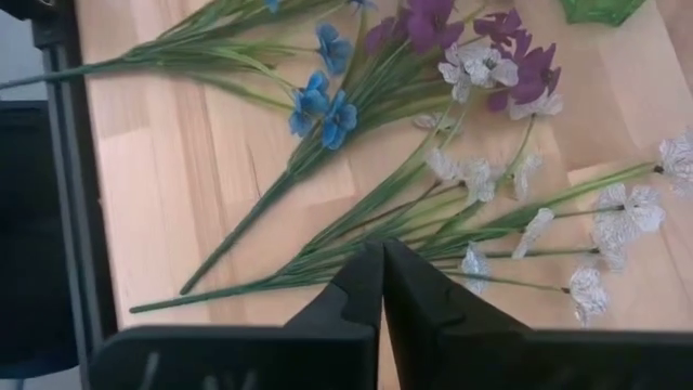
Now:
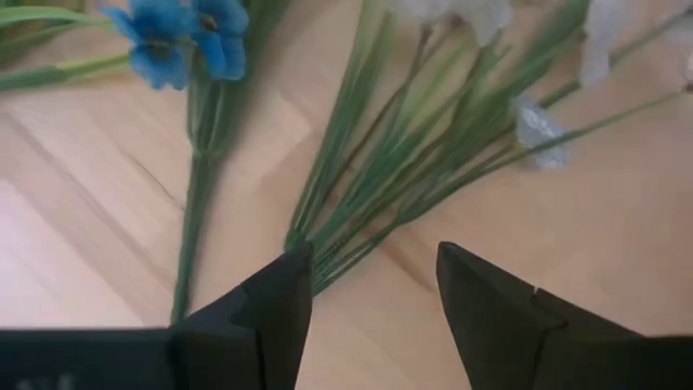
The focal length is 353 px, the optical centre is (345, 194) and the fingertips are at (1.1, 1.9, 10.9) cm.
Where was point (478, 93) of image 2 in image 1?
[456, 227]
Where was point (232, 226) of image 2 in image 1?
[279, 222]
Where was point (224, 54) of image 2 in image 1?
[334, 136]
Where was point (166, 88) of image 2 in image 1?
[295, 134]
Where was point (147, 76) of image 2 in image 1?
[292, 126]
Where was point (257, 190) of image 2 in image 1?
[305, 209]
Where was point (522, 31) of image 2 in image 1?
[496, 208]
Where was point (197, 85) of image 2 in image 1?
[309, 139]
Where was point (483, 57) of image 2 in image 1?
[467, 210]
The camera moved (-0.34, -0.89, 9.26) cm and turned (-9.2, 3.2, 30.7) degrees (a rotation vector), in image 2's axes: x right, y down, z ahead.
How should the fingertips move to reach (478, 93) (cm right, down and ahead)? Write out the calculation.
In image 1: (456, 227)
Lens distortion: small
Without the rotation = (456, 227) rotated by (9.2, -3.2, -30.7) degrees = (423, 117)
Disparity in x = 423 - 478 = -55 px
Pixels from centre = 423 - 345 = 78 px
Depth = (focal length * move right - pixels from centre * move ahead) / disparity = (353 * (-0.34) - 78 * 9.26) / (-55) = (-120.02 - 722.28) / (-55) = -842.3 / (-55) = 15.3 cm
Right of the camera = (x - centre x) * depth / focal length = (478 - 345) * 15.3 / 353 = 5.8 cm
Down from the camera = (y - centre y) * depth / focal length = (93 - 194) * 15.3 / 353 = -4.4 cm
Offset = (right, down, depth) - fingertips = (5.8, -4.4, 15.3) - (1.1, 1.9, 10.9) = (4.7, -6.3, 4.4) cm
If I closed now, would that point be between the fingertips? no
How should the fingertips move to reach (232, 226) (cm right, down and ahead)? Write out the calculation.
In image 1: (279, 222)
Lens distortion: small
Without the rotation = (279, 222) rotated by (9.2, -3.2, -30.7) degrees = (269, 203)
Disparity in x = 269 - 232 = 37 px
Pixels from centre = 269 - 345 = -76 px
Depth = (focal length * move right - pixels from centre * move ahead) / disparity = (353 * (-0.34) - (-76) * 9.26) / 37 = (-120.02 - (-703.76)) / 37 = 583.74 / 37 = 15.8 cm
Right of the camera = (x - centre x) * depth / focal length = (232 - 345) * 15.8 / 353 = -5.1 cm
Down from the camera = (y - centre y) * depth / focal length = (226 - 194) * 15.8 / 353 = 1.4 cm
Offset = (right, down, depth) - fingertips = (-5.1, 1.4, 15.8) - (1.1, 1.9, 10.9) = (-6.2, -0.5, 4.9) cm
If I closed now, would that point be between the fingertips? no
